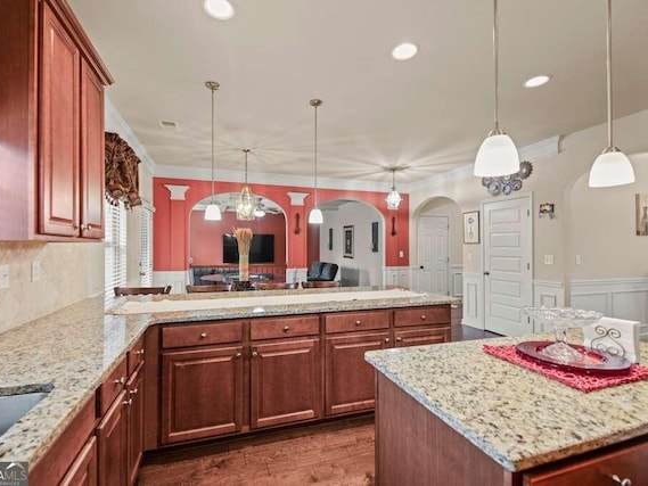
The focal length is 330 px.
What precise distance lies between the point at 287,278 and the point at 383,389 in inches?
189

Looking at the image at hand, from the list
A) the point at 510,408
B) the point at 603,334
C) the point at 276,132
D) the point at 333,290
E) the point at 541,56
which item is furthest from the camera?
the point at 276,132

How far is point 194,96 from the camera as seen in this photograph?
2984 millimetres

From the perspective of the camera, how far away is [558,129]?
3859mm

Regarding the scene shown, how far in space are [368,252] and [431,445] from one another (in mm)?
7380

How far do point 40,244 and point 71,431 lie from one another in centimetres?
139

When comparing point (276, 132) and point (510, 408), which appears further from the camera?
point (276, 132)

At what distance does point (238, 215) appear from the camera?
4.75 m

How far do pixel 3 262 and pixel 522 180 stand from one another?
530 centimetres

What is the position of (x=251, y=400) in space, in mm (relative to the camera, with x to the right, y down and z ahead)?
(-488, 1050, 2230)

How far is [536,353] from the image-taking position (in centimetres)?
138

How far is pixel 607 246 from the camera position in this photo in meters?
4.62

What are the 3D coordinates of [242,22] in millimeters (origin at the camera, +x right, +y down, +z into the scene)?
(-495, -1330, 2012)

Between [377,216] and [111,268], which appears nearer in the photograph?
[111,268]

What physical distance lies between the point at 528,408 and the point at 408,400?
0.39 meters

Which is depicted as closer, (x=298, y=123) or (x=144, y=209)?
(x=298, y=123)

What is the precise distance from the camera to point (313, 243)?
1159cm

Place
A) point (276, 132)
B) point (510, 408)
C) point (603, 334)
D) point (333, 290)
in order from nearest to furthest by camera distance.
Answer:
point (510, 408) → point (603, 334) → point (333, 290) → point (276, 132)

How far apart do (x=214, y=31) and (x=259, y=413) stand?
2.50 meters

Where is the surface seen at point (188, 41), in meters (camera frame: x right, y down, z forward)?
(-0.89, -1.33, 2.20)

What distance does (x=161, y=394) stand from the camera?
2050 mm

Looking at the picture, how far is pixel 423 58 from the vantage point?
2406 millimetres

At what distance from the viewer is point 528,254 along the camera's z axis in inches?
177
